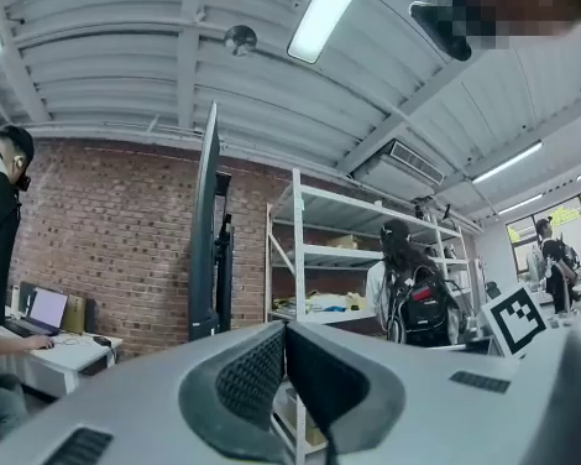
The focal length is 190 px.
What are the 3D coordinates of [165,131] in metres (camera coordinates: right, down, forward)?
(-1.233, -1.004, 1.492)

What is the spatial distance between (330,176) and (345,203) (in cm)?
94.9

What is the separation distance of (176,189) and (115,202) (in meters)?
0.557

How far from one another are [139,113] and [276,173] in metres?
1.696

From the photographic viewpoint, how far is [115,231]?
1.174 meters

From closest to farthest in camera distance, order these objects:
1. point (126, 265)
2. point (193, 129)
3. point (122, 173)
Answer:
point (126, 265), point (122, 173), point (193, 129)

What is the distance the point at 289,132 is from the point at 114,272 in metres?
2.174

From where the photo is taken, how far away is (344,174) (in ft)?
7.395

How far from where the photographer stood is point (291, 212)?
1608mm

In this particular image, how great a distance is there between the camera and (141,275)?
46.78 inches

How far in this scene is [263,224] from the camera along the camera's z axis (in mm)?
1742

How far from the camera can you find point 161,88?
4.186 feet

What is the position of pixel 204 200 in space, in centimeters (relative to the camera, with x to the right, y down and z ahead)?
(-19.5, -7.2, 39.7)

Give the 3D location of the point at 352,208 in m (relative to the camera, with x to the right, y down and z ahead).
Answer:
(0.517, -0.199, 1.500)

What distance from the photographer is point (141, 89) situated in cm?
122.3

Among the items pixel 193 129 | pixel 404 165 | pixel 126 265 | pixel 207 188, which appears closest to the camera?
pixel 207 188

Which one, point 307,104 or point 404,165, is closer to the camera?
point 307,104

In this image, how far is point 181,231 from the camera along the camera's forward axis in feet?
4.657

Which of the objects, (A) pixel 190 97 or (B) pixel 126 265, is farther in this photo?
(A) pixel 190 97

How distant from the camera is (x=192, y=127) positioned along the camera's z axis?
171.2 centimetres

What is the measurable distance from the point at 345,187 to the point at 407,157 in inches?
33.26

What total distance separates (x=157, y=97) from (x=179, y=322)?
2095 millimetres

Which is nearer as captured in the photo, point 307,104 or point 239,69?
point 239,69
